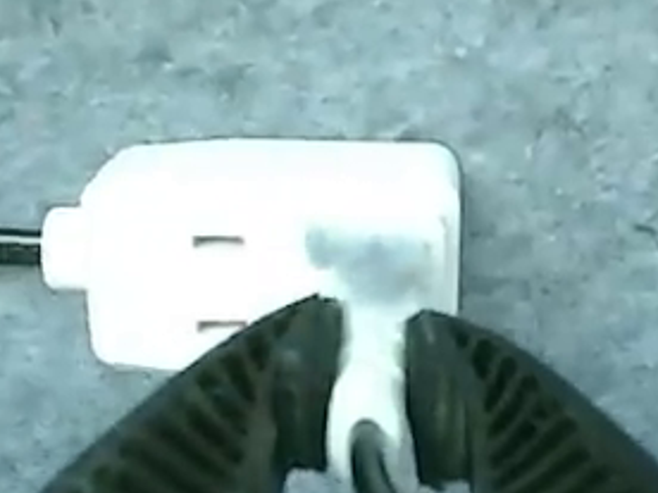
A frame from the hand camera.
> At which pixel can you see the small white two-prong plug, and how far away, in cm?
(363, 403), 12 centimeters
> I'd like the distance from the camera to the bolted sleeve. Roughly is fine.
Not in view.
